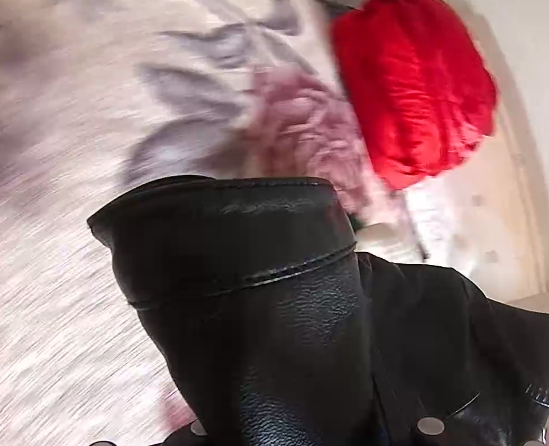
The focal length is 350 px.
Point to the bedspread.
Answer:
(29,165)

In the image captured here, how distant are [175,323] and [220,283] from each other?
0.047 feet

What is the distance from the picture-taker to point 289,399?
0.240 ft

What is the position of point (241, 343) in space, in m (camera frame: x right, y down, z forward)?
(-0.008, 0.026, 0.073)

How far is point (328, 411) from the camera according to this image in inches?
2.93

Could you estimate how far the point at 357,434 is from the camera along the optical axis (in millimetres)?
74

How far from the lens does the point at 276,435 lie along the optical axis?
0.230ft

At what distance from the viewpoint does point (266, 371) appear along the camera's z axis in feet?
0.24

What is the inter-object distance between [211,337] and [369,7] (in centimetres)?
87.4

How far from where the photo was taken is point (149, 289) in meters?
0.07

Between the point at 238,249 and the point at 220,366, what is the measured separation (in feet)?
0.09

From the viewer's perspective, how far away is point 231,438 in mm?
70

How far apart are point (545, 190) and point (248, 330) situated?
5.244ft

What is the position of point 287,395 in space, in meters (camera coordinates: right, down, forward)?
(0.002, 0.040, 0.073)

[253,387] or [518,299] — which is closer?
[253,387]

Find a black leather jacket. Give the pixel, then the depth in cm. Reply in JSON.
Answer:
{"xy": [270, 336], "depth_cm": 7.4}

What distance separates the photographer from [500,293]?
51.58 inches
